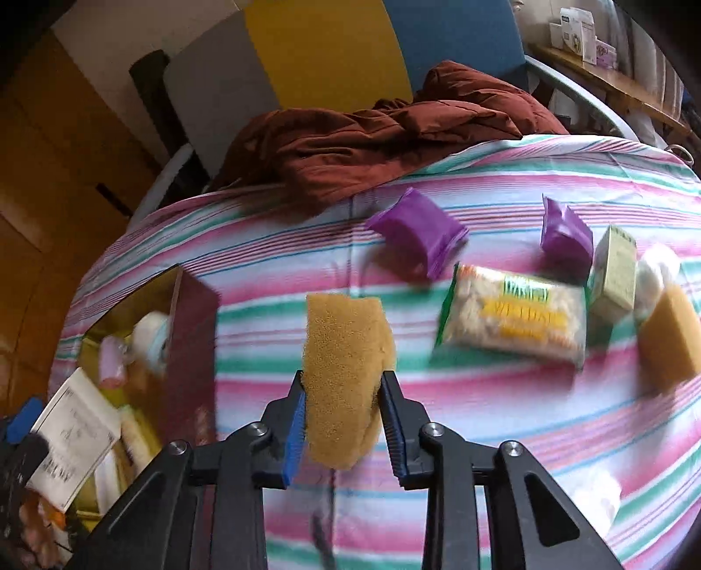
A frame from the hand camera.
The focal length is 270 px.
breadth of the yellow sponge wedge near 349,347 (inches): 1.2
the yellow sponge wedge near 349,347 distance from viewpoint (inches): 4.0
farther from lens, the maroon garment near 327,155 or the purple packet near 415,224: maroon garment
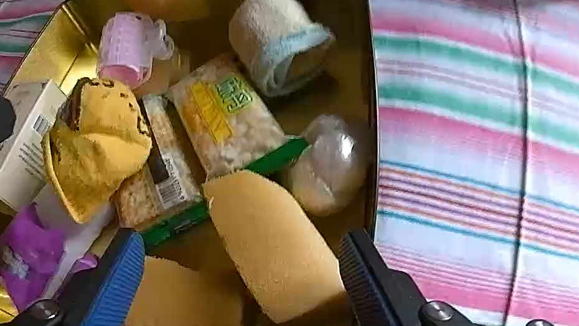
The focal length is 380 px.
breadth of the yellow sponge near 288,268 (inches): 1.3
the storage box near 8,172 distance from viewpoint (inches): 8.8
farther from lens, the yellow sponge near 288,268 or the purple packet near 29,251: purple packet
